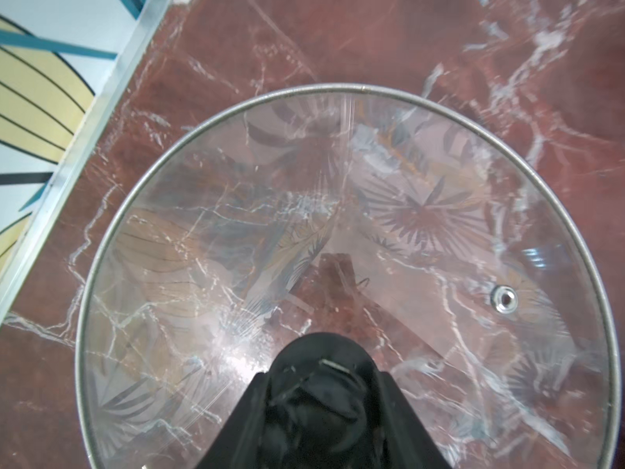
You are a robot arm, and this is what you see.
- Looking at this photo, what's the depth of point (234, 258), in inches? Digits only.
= 5.9
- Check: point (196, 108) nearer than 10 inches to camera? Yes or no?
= Yes
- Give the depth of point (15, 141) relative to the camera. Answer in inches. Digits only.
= 7.0
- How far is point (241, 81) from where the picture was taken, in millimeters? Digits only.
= 150
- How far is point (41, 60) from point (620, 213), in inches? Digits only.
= 13.7
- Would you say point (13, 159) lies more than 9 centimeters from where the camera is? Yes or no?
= Yes
